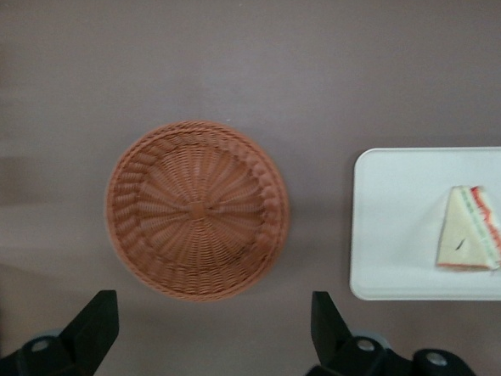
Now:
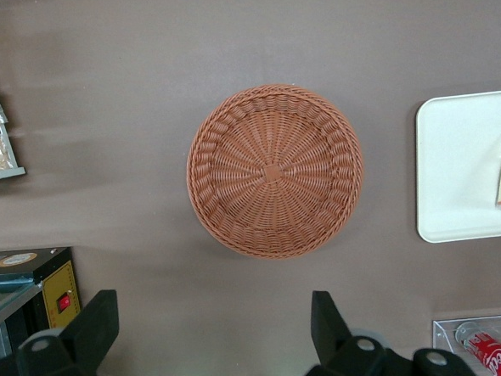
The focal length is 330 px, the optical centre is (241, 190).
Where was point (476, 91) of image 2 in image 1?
[420, 145]
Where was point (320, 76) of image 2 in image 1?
[257, 115]
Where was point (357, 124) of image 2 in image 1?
[293, 167]
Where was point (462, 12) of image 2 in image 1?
[407, 63]
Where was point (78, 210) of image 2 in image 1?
[1, 227]
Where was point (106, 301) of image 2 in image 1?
on the gripper
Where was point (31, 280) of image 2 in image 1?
out of view
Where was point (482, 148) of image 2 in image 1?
[424, 206]
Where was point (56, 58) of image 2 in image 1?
out of view
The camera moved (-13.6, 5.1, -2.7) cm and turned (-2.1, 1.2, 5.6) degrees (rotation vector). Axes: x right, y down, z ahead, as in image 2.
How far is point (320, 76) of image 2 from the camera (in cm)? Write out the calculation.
In image 1: (257, 115)
Lens distortion: small
With the camera's turn undone = (257, 115) rotated by (2.1, -1.2, -5.6) degrees = (242, 101)
Parallax in x = 242 - 320 = -78 px
Pixels from centre = 242 - 241 = 1 px
Depth = (focal length · move right - pixels from centre · move ahead) / parallax = (330 · (-13.6) - 1 · (-2.7)) / (-78) = (-4488 - (-2.7)) / (-78) = -4485.3 / (-78) = 57.5 cm
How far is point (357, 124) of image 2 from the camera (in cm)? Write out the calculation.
In image 1: (293, 167)
Lens distortion: small
With the camera's turn undone = (293, 167) rotated by (2.1, -1.2, -5.6) degrees = (283, 150)
Parallax in x = 283 - 357 = -74 px
Pixels from centre = 283 - 241 = 42 px
Depth = (focal length · move right - pixels from centre · move ahead) / parallax = (330 · (-13.6) - 42 · (-2.7)) / (-74) = (-4488 - (-113.4)) / (-74) = -4374.6 / (-74) = 59.1 cm
